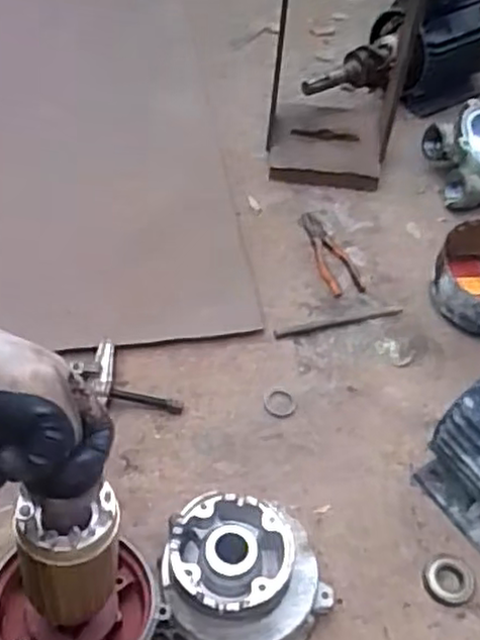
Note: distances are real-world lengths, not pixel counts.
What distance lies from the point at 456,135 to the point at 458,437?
25.16 inches

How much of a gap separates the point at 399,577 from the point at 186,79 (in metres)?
1.173

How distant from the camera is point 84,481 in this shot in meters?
0.477

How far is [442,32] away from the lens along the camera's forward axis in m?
1.370

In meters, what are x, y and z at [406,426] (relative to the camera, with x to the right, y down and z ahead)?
(0.239, 0.154, 1.021)

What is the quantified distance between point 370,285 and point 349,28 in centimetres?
75.5

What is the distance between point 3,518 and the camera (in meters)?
0.894

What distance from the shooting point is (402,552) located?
0.895 metres

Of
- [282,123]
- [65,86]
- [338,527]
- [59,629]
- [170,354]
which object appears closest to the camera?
[59,629]

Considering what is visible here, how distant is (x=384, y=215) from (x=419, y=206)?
6.9 cm

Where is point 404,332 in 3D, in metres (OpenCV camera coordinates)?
(0.261, 0.021, 1.137)

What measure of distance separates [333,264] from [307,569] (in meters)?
0.564

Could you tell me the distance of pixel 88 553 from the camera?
54.1cm

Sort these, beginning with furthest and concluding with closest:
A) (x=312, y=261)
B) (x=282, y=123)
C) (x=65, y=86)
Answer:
1. (x=65, y=86)
2. (x=282, y=123)
3. (x=312, y=261)

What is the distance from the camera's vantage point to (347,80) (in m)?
1.432

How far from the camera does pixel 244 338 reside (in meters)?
1.097

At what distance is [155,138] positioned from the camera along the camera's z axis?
65.86 inches

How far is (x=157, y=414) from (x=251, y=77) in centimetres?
89.8

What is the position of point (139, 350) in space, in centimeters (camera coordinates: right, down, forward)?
(-15.1, 4.7, 106.6)

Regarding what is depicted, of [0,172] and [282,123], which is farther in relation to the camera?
[0,172]

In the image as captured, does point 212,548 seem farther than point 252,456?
No

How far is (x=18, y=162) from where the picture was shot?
1.757 m

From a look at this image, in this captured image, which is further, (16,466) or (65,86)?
(65,86)
